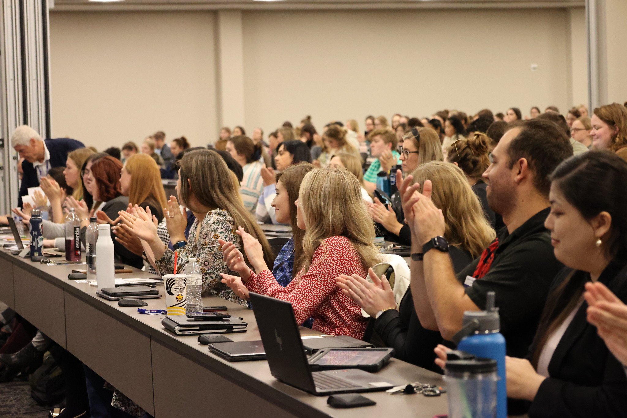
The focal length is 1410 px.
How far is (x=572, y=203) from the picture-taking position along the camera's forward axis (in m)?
2.75

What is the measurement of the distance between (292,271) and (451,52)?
82.6ft

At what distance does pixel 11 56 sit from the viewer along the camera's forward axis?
1311 cm

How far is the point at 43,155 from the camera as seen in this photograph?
12483mm

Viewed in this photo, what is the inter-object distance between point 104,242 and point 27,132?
21.6 ft

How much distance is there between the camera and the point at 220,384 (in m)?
3.68

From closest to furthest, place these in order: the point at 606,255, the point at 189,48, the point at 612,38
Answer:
the point at 606,255 < the point at 612,38 < the point at 189,48

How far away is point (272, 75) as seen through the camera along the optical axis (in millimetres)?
29235

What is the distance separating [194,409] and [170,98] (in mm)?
25348

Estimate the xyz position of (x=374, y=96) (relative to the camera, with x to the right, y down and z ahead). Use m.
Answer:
(1.31, -2.43, 30.27)

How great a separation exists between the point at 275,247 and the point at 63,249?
5.28ft

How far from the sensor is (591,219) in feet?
8.87

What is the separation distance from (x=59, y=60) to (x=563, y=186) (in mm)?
26008

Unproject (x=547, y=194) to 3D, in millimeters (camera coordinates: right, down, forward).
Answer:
(587, -35, 3527)

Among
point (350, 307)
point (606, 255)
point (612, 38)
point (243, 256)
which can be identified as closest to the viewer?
point (606, 255)

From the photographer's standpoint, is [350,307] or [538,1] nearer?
[350,307]

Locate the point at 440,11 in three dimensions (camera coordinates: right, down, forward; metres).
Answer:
(2.69, -4.19, 29.89)

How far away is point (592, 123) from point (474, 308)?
278 inches

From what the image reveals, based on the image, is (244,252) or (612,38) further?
(612,38)

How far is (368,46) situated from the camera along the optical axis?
2974 cm

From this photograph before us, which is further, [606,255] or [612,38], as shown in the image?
[612,38]

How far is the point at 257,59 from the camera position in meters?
28.9

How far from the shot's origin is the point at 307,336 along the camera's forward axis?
4.13m
